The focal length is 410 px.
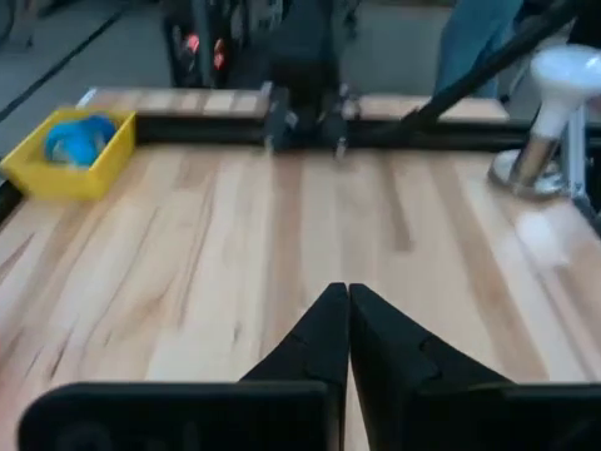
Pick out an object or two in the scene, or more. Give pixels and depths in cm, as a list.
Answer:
- blue tape (78,135): 52.2 cm

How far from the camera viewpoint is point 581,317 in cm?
39.5

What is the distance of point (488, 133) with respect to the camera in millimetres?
630

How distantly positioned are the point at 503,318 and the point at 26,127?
2685 millimetres

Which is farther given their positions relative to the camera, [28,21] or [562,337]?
[28,21]

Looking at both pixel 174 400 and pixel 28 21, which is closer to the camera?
pixel 174 400

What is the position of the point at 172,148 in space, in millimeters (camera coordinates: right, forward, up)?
(-193, 616, 116)

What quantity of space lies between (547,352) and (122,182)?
536mm

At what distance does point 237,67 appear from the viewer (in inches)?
97.88

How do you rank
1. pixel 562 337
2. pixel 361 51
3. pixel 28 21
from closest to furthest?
pixel 562 337 < pixel 361 51 < pixel 28 21

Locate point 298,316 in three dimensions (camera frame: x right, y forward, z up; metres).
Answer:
(-0.002, 0.396, -0.089)

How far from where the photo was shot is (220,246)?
0.47 m

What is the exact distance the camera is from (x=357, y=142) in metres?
0.62

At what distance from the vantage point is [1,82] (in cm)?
276.5

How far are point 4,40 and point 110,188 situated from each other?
365.7 cm

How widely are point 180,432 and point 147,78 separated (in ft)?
10.38

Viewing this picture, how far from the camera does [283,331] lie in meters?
0.38

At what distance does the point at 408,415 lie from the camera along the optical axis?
0.06 m
